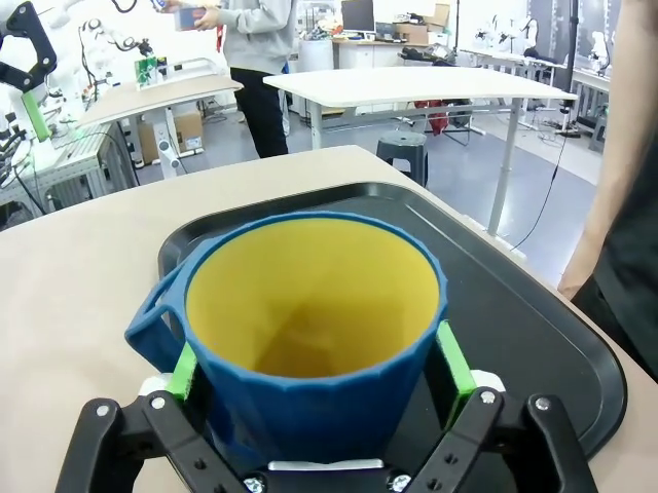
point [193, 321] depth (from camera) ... 10.0 centimeters.
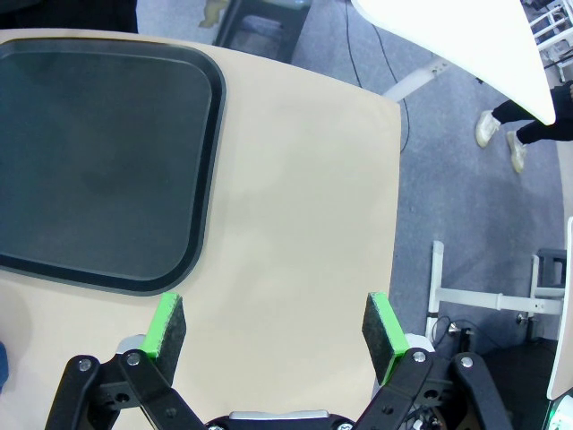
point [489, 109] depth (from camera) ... 158.3 centimeters.
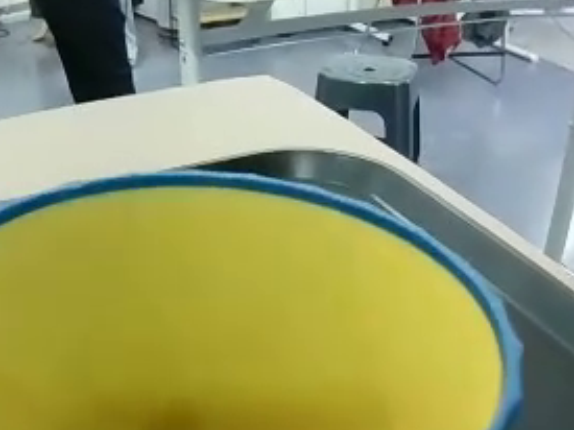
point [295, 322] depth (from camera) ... 13.0 centimeters.
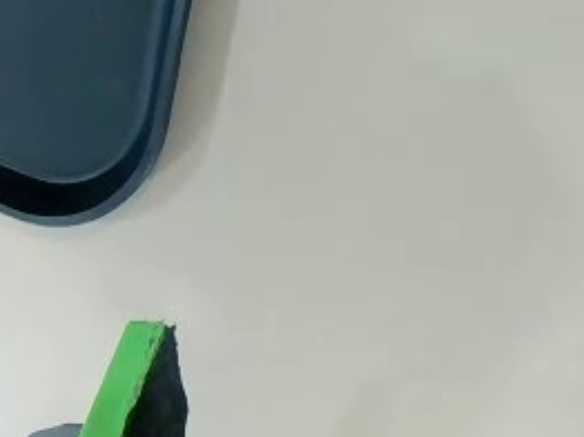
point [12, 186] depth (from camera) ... 31.8 centimeters.
